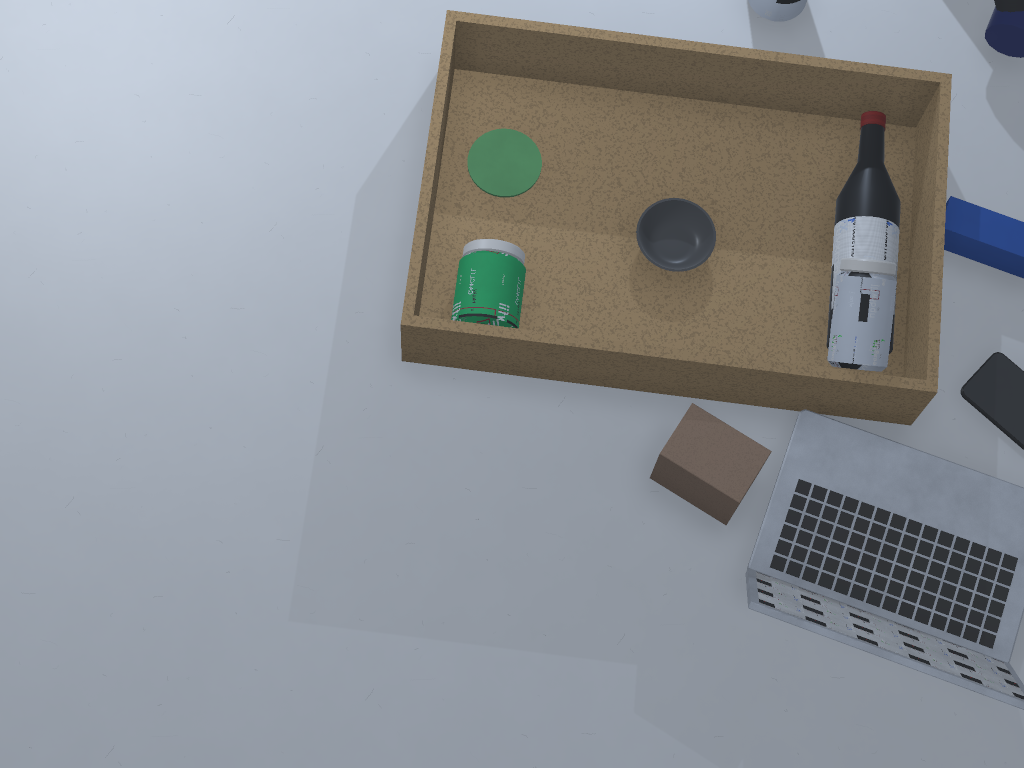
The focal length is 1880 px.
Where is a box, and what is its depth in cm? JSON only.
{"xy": [709, 463], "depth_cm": 207.1}
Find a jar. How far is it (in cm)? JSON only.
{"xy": [862, 314], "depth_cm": 208.3}
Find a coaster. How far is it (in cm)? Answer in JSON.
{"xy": [504, 163], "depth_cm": 227.9}
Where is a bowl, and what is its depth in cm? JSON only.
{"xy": [676, 234], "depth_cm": 225.9}
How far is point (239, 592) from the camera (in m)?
2.099
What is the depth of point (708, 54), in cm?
221.7
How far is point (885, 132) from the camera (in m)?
2.321
